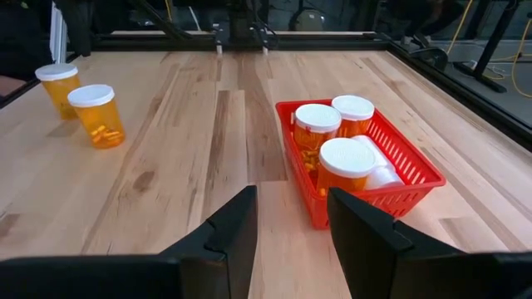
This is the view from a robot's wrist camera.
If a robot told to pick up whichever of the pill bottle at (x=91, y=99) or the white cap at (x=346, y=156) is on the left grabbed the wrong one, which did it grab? the white cap
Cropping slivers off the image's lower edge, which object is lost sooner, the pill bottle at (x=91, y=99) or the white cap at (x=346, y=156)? the white cap
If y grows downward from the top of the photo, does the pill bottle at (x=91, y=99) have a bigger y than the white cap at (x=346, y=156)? no
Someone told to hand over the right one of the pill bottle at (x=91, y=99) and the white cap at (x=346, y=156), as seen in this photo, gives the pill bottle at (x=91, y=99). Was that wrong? yes
